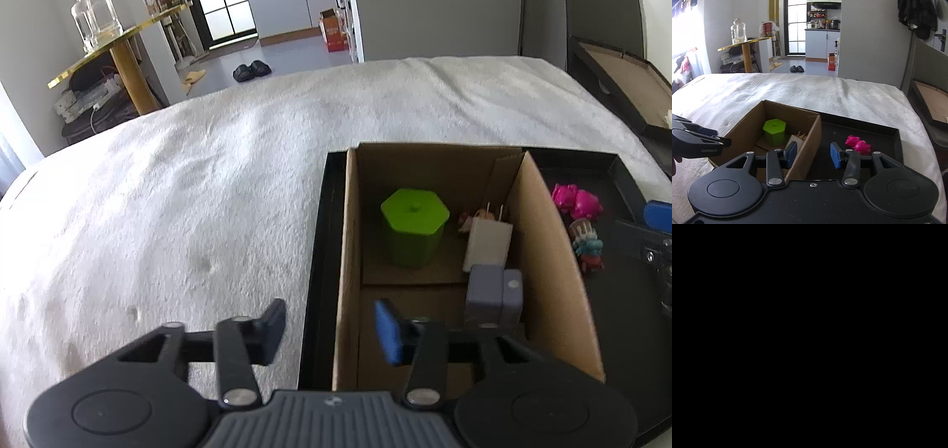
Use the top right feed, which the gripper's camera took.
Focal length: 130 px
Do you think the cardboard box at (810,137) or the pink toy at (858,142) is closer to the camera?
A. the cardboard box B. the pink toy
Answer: A. the cardboard box
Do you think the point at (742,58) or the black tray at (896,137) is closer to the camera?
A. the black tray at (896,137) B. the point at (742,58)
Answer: A. the black tray at (896,137)
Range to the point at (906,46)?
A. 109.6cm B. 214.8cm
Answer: A. 109.6cm
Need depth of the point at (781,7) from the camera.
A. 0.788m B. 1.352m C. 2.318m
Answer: C. 2.318m
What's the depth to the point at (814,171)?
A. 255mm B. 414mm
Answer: A. 255mm
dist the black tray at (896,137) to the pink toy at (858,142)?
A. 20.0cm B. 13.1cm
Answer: B. 13.1cm
